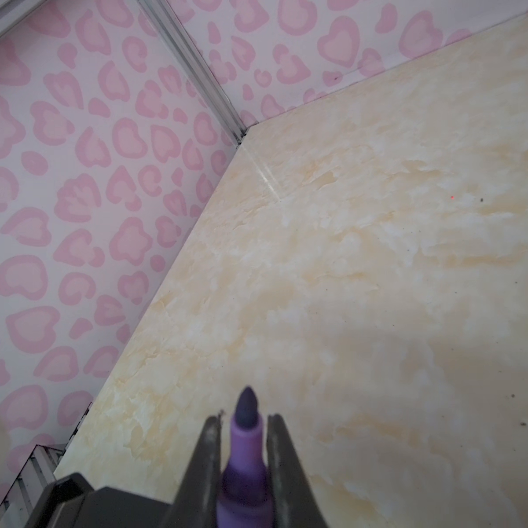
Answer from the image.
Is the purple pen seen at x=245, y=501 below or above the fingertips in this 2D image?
The purple pen seen at x=245, y=501 appears below the fingertips in the 2D image.
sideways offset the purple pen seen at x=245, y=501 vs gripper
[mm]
2 millimeters right to line up with the purple pen seen at x=245, y=501.
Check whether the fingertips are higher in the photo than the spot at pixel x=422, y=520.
Yes.
